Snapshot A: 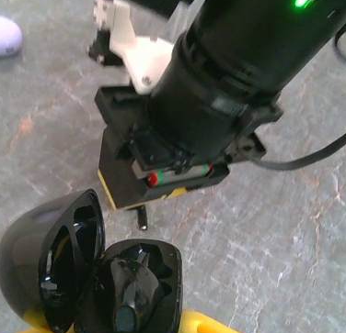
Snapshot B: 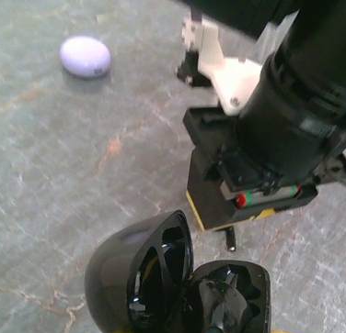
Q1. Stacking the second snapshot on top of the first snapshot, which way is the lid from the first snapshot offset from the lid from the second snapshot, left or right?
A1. left

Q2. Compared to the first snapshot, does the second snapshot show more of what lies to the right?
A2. no

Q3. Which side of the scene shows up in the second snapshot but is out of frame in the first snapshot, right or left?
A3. left

